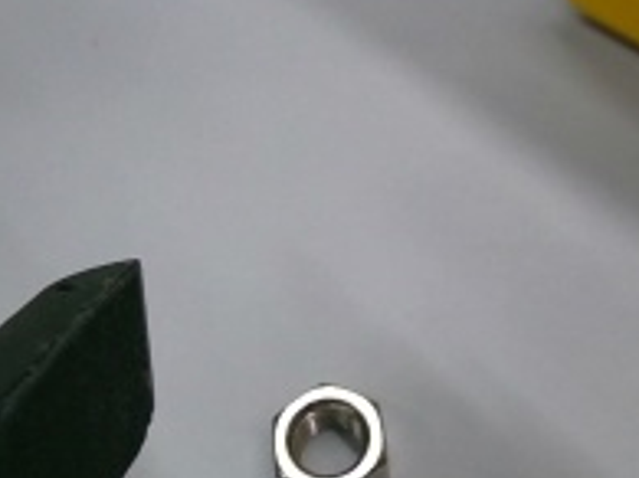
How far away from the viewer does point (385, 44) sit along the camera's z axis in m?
0.216

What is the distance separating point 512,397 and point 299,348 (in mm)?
46

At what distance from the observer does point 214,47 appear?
0.222 meters

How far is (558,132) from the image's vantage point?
18.6cm

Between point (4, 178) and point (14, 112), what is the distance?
2.6cm

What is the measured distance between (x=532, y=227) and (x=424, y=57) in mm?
69

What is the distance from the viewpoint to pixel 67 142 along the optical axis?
20.2cm

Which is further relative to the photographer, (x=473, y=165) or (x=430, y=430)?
(x=473, y=165)

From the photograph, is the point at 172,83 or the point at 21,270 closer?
the point at 21,270

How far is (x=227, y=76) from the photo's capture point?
0.213 metres

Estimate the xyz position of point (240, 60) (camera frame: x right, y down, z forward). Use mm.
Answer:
(-23, -53, 217)

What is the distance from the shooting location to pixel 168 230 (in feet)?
0.587

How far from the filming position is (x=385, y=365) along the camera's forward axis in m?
0.150

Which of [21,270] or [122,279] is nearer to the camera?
[122,279]

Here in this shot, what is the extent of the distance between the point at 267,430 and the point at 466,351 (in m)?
0.045

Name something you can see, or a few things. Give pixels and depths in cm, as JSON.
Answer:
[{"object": "small silver hex nut", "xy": [329, 450], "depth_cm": 13.9}]

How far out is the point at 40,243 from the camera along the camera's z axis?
180 millimetres

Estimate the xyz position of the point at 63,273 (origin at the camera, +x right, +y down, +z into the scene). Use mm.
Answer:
(-60, 8, 174)
